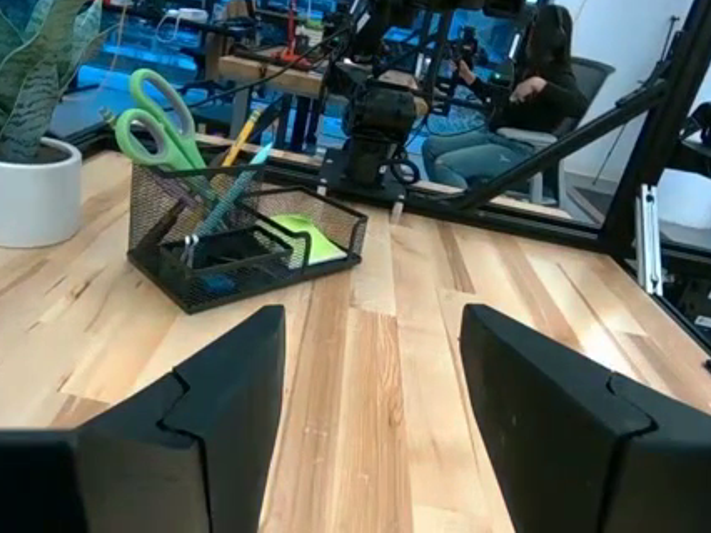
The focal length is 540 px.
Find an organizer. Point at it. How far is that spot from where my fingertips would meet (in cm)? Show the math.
Where the fingertips would meet: at (377, 332), depth ≈ 11.0 cm
Organizer: at (287, 239), depth ≈ 52.8 cm
Ahead = object depth - fingertip depth = 52.8 - 11.0 = 41.8 cm
Right of the fingertips ≈ -4.9 cm
Down from the fingertips ≈ -1.7 cm
Total distance = √(ahead² + right² + down²) = √(41.8² + (-4.9)² + (-1.7)²) = 42.1 cm
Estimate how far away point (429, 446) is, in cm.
34.4
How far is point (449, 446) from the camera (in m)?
0.348
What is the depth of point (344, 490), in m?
0.300
